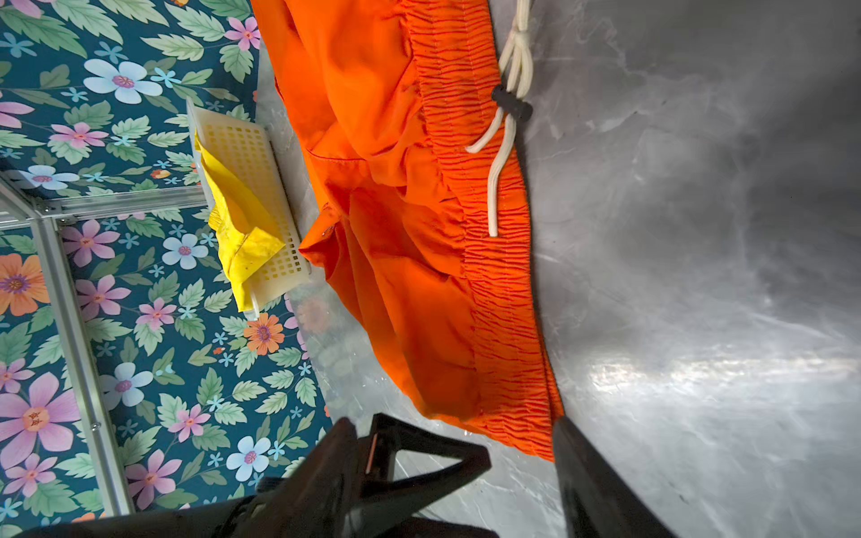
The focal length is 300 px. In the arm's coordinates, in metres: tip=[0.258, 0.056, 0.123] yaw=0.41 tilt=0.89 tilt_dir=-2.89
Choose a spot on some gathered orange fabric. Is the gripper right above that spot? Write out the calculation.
Gathered orange fabric: at (387, 70)
Where the gripper would land: (607, 313)
Error right in the picture ≈ -0.140 m
Error up in the picture ≈ 0.122 m
Picture right, in the arm's axes = (cos(yaw), sin(yaw)) = (cos(0.41), sin(0.41)) = (0.917, 0.399)
Picture up, in the arm's axes = (-sin(yaw), cos(yaw)) = (-0.399, 0.917)
Move = error right × picture right + error up × picture up = -0.140 × (0.917, 0.399) + 0.122 × (-0.399, 0.917) = (-0.177, 0.056) m
Goal = tip + move = (0.258, 0.056) + (-0.177, 0.056) = (0.081, 0.112) m
Length of the move = √((-0.177)² + 0.056²) = 0.186 m
Lined up (within 0.02 m)? 0.186 ≥ 0.02, so no
